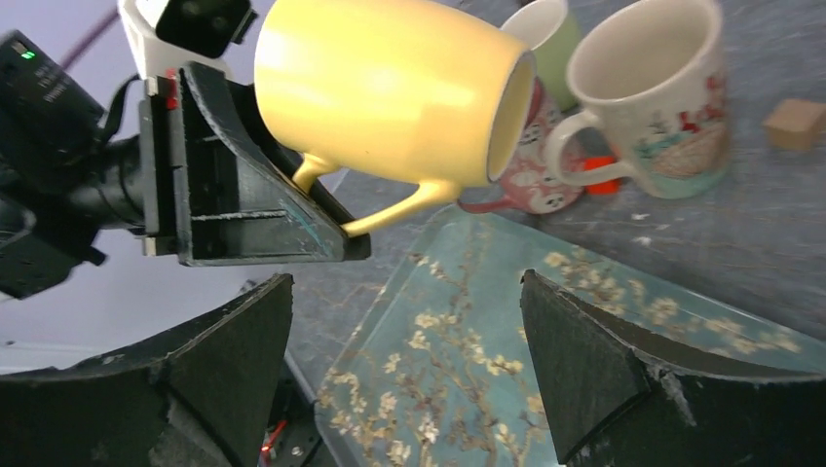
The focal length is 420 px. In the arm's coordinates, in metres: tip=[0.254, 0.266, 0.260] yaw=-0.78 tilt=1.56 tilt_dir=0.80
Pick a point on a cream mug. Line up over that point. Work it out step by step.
Cream mug: pixel (646, 65)
Spot straight below the gripper: (617, 423)
Gap right in the image ≈ 0.116 m
Gap up in the image ≈ 0.229 m
Image right, in the arm's axes = (cos(yaw), sin(yaw)) = (cos(-0.78), sin(-0.78)) = (0.711, -0.703)
Image up, in the arm's axes = (-sin(yaw), cos(yaw)) = (0.703, 0.711)
Move = gap right * image right + gap up * image up = 0.116 * (0.711, -0.703) + 0.229 * (0.703, 0.711) = (0.243, 0.081) m
Goal = tip + move = (0.254, 0.266) + (0.243, 0.081) = (0.497, 0.347) m
Distance to move = sqrt(0.243^2 + 0.081^2) = 0.256 m
Lined up before moving (within 0.02 m)? 0.256 >= 0.02, so no
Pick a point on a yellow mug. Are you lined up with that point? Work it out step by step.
Yellow mug: pixel (394, 82)
Spot straight below the gripper: (617, 423)
Gap right in the image ≈ 0.023 m, after correcting for the viewing angle (in raw pixels, the point is left of the landing spot)
Gap up in the image ≈ 0.058 m
Image right, in the arm's axes = (cos(yaw), sin(yaw)) = (cos(-0.78), sin(-0.78)) = (0.711, -0.703)
Image up, in the arm's axes = (-sin(yaw), cos(yaw)) = (0.703, 0.711)
Move = gap right * image right + gap up * image up = 0.023 * (0.711, -0.703) + 0.058 * (0.703, 0.711) = (0.057, 0.025) m
Goal = tip + move = (0.254, 0.266) + (0.057, 0.025) = (0.311, 0.291) m
Distance to move = sqrt(0.057^2 + 0.025^2) = 0.062 m
Lined up (within 0.02 m)? 0.062 >= 0.02, so no
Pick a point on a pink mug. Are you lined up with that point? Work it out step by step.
Pink mug: pixel (538, 195)
Spot straight below the gripper: (617, 423)
Gap right in the image ≈ -0.005 m
Gap up in the image ≈ 0.199 m
Image right, in the arm's axes = (cos(yaw), sin(yaw)) = (cos(-0.78), sin(-0.78)) = (0.711, -0.703)
Image up, in the arm's axes = (-sin(yaw), cos(yaw)) = (0.703, 0.711)
Move = gap right * image right + gap up * image up = -0.005 * (0.711, -0.703) + 0.199 * (0.703, 0.711) = (0.136, 0.145) m
Goal = tip + move = (0.254, 0.266) + (0.136, 0.145) = (0.390, 0.411) m
Distance to move = sqrt(0.136^2 + 0.145^2) = 0.199 m
Lined up (within 0.02 m)? 0.199 >= 0.02, so no
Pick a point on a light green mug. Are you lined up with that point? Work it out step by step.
Light green mug: pixel (541, 24)
Spot straight below the gripper: (617, 423)
Gap right in the image ≈ 0.058 m, after correcting for the viewing angle (in raw pixels, the point is left of the landing spot)
Gap up in the image ≈ 0.362 m
Image right, in the arm's axes = (cos(yaw), sin(yaw)) = (cos(-0.78), sin(-0.78)) = (0.711, -0.703)
Image up, in the arm's axes = (-sin(yaw), cos(yaw)) = (0.703, 0.711)
Move = gap right * image right + gap up * image up = 0.058 * (0.711, -0.703) + 0.362 * (0.703, 0.711) = (0.296, 0.217) m
Goal = tip + move = (0.254, 0.266) + (0.296, 0.217) = (0.550, 0.483) m
Distance to move = sqrt(0.296^2 + 0.217^2) = 0.367 m
Lined up (within 0.02 m)? 0.367 >= 0.02, so no
